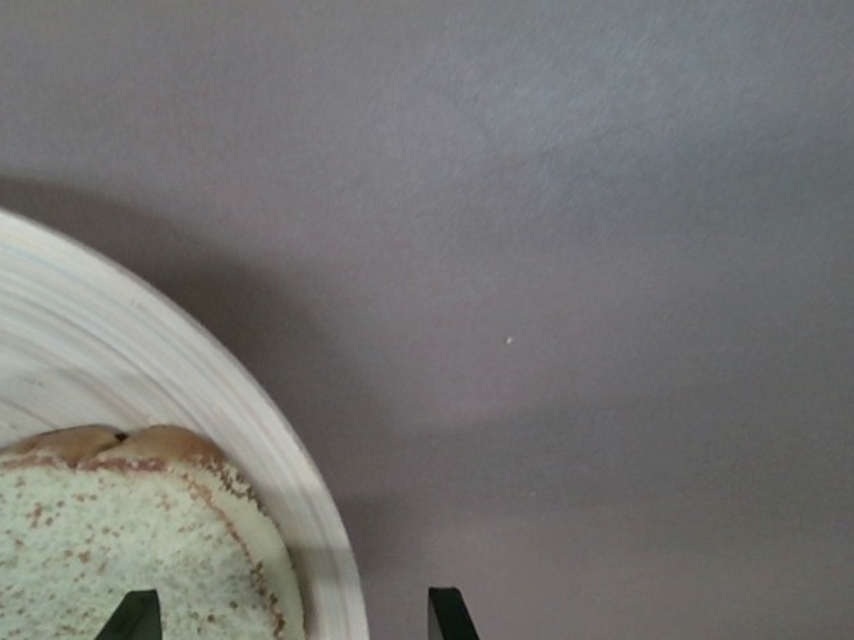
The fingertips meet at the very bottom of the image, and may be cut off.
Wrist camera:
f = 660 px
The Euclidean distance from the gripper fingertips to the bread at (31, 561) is 7.8 centimeters.
